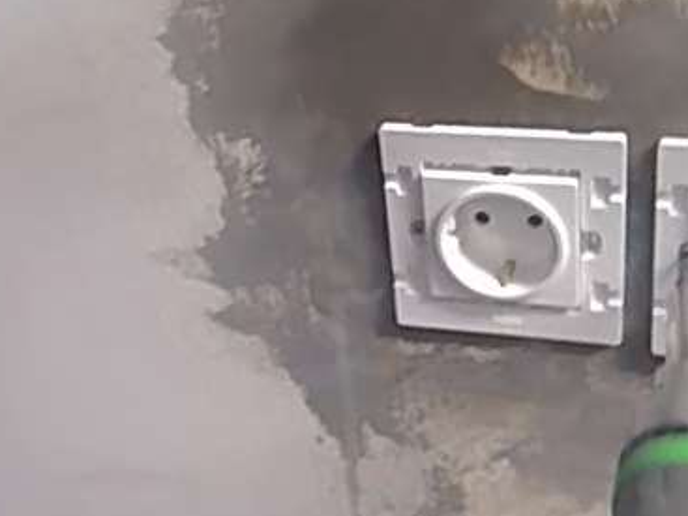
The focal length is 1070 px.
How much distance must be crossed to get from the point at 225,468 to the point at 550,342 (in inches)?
6.76

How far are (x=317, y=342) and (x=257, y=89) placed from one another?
109 mm

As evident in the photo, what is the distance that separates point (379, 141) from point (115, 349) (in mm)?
171

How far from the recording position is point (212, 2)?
0.366m

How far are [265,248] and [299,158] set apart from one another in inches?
1.74

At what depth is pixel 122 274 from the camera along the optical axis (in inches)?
17.52

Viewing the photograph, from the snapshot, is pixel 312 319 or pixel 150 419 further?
pixel 150 419

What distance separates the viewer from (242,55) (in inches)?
14.69

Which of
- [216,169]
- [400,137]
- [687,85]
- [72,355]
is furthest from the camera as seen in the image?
[72,355]

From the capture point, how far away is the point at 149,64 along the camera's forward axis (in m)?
0.387

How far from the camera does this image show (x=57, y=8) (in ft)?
1.262

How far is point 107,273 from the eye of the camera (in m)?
0.448

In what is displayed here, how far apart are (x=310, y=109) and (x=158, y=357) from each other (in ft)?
0.480

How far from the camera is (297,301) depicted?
1.387 feet

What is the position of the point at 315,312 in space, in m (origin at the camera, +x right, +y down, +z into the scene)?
(-0.011, 0.021, 0.422)

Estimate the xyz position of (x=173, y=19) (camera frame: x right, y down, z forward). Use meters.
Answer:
(-0.059, -0.083, 0.374)

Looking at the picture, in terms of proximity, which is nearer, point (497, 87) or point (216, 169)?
point (497, 87)

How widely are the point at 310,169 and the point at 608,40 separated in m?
0.118

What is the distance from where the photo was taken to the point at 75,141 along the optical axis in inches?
16.38

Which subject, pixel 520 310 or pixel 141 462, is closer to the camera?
pixel 520 310

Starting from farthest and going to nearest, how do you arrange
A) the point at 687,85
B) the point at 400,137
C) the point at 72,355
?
the point at 72,355, the point at 400,137, the point at 687,85

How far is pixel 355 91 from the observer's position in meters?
0.363

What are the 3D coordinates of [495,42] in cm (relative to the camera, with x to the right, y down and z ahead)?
(4.8, -6.9, 33.6)
